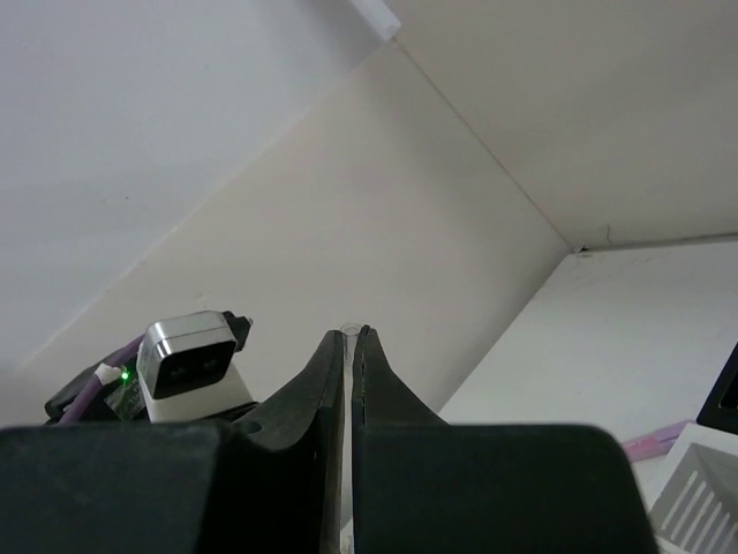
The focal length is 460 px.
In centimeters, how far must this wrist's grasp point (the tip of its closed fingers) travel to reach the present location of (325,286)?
66.8

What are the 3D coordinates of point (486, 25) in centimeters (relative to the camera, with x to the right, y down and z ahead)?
(17.9, -39.6, 70.3)

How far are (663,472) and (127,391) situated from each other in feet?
1.218

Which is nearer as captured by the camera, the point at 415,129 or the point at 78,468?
the point at 78,468

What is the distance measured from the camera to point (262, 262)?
2.564 ft

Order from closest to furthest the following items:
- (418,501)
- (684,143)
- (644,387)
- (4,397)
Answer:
(418,501), (644,387), (684,143), (4,397)

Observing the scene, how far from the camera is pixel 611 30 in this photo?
0.572m

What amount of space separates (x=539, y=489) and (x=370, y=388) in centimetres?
6.4

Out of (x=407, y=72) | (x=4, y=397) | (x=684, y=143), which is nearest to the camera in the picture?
(x=684, y=143)

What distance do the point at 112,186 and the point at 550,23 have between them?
0.698 meters

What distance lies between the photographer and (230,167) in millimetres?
773

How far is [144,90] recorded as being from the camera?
0.737 meters

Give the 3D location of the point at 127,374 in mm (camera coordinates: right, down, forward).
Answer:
(-152, 59, 281)

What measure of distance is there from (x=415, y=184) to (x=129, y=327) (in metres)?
0.556

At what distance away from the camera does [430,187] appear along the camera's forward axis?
2.887 feet

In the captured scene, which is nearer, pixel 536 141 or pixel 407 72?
pixel 536 141

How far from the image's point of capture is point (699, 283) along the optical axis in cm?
61.8

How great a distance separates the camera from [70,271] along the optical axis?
697 mm

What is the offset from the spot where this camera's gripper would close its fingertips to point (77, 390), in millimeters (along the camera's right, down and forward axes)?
(-170, 47, 120)

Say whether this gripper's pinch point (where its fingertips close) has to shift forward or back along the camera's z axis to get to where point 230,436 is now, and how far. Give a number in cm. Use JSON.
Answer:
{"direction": "back", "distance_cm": 11.4}

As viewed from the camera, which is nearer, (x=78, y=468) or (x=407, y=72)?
(x=78, y=468)

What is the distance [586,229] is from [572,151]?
0.187 meters

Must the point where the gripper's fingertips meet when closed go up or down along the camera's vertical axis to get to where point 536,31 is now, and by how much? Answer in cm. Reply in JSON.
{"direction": "up", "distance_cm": 37.6}

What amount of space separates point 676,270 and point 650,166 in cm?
16.0

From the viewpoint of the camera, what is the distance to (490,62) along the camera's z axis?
2.465 ft

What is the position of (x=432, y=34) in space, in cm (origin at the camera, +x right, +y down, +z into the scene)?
(10.8, -43.2, 79.4)

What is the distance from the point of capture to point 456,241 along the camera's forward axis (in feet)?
2.926
